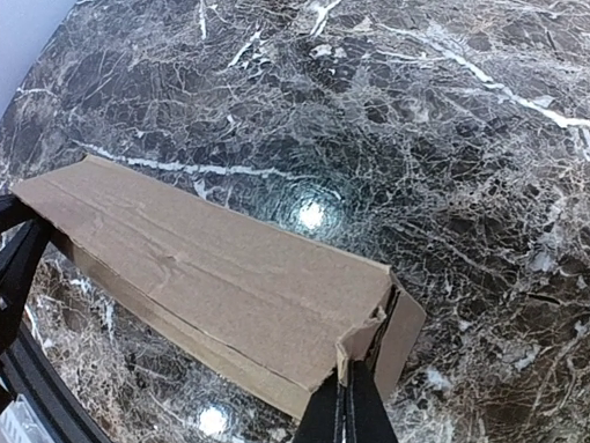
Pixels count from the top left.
Prompt: What planar move lines the claw up with the cardboard seen at (x=271, y=305), no forward motion (cm)? Answer in a sentence.
Response: The offset is 2.1 centimeters left and 0.7 centimeters up.

Prompt: The cardboard seen at (x=271, y=305) — how far ahead of the fingertips along the approach axis (cm)? Tell me briefly.
Response: 2.0 centimeters along the approach axis.

